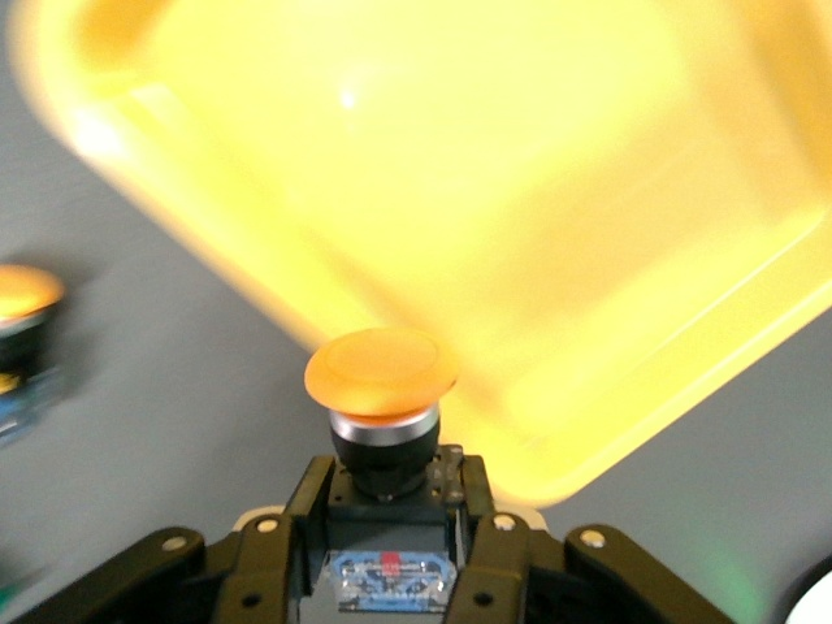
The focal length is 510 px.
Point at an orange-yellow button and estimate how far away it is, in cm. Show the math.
Position in the image: (385, 371)
Endpoints: (306, 373), (456, 373)
Apparent size = 456 − 306 = 150 px
True size ≈ 4.0 cm
Distance from the camera = focal length × true size / apparent size = 510 × 4.0 / 150 = 13.6 cm
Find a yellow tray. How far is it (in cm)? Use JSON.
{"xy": [576, 189], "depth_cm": 25.5}
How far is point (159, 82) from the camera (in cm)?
20.9
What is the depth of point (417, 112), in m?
0.23
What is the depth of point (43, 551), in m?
0.31
